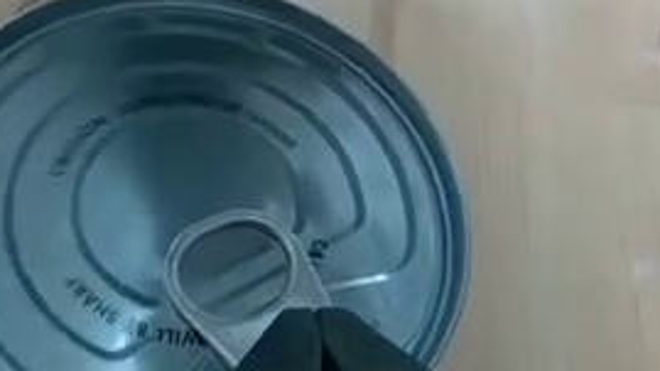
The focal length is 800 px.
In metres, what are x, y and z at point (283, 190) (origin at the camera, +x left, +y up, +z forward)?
(0.007, -0.001, 0.121)

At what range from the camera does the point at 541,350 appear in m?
0.139

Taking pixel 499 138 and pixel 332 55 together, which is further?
pixel 499 138

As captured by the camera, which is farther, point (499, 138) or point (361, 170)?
point (499, 138)

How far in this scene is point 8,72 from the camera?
0.386ft

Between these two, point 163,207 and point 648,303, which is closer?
point 163,207

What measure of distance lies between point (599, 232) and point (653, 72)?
0.044 metres

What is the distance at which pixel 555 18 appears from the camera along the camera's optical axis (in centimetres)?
17.9

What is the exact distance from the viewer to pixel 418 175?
0.126 metres

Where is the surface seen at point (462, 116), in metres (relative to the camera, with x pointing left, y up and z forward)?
(-0.025, 0.013, 0.160)

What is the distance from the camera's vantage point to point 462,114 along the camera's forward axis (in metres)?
0.160

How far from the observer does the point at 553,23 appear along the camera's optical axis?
0.178 meters

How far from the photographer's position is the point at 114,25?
12.4 cm

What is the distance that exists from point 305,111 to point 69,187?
0.038 m

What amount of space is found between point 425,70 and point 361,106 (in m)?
0.039

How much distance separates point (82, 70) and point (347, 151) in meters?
0.043

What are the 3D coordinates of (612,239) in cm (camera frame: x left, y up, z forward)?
(-5.2, -1.0, 15.3)

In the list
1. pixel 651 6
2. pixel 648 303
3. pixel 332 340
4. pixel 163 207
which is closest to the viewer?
pixel 332 340

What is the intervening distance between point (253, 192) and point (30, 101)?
0.037 meters

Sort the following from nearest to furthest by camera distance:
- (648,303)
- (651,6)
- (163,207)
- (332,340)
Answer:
(332,340)
(163,207)
(648,303)
(651,6)

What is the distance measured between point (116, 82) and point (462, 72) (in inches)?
2.93

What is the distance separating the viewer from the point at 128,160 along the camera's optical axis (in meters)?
0.118

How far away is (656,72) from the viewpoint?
177 millimetres
